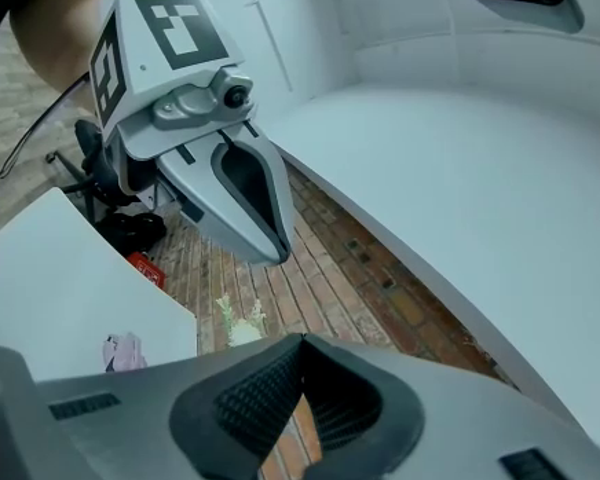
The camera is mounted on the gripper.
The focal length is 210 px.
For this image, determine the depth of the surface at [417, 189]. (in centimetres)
55.5cm.
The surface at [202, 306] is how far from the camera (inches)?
28.3in.
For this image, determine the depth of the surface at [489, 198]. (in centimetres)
43.0cm.
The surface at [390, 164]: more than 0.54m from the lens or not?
Yes.
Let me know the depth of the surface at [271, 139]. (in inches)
58.5in.
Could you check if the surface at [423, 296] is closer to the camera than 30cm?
No.
